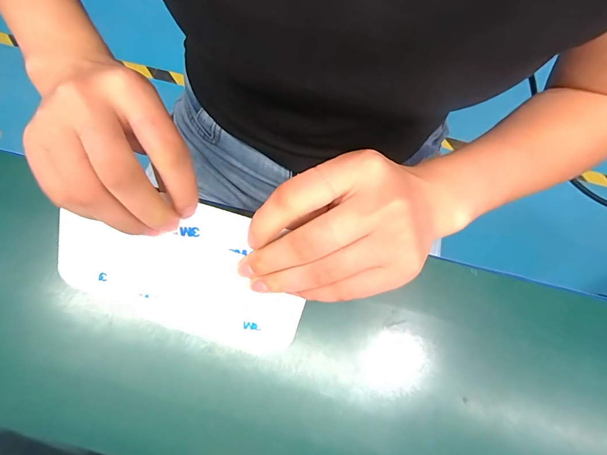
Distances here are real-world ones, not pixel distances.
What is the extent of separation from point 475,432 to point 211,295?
0.423 m

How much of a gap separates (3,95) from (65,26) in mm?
1221

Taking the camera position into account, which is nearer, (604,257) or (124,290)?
(124,290)

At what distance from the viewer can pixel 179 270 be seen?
0.214 meters

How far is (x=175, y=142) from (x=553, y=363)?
485 millimetres

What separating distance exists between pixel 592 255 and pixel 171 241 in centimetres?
149.4

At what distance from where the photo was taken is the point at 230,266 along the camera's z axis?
0.689ft

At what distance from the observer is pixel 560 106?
27.9cm

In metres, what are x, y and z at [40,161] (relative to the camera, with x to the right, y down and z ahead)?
(-0.131, -0.033, 0.160)

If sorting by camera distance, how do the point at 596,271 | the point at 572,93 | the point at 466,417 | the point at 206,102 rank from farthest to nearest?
1. the point at 596,271
2. the point at 466,417
3. the point at 206,102
4. the point at 572,93

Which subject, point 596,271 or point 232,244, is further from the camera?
point 596,271

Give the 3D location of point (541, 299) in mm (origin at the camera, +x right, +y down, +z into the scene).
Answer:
(293, 90, 471)

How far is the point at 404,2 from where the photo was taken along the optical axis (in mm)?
173

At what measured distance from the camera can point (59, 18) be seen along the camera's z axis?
20.5 cm

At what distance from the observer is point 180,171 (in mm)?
171

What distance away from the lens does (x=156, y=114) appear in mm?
162

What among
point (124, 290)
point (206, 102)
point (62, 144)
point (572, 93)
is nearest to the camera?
point (62, 144)

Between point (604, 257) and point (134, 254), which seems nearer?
point (134, 254)

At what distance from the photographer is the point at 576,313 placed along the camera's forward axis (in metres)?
0.439

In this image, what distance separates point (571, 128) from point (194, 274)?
0.282 meters

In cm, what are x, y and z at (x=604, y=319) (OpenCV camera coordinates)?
(32.3, 10.0, 41.8)

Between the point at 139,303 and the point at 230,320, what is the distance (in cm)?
6.2

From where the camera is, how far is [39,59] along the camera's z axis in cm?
19.4
